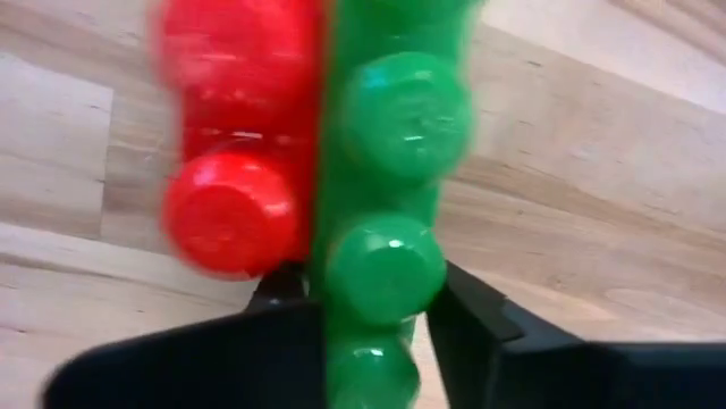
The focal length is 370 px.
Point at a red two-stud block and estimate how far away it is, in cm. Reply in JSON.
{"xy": [241, 60], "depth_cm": 6.7}
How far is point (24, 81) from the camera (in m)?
0.083
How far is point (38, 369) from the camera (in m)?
0.104
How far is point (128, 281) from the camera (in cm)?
10.1
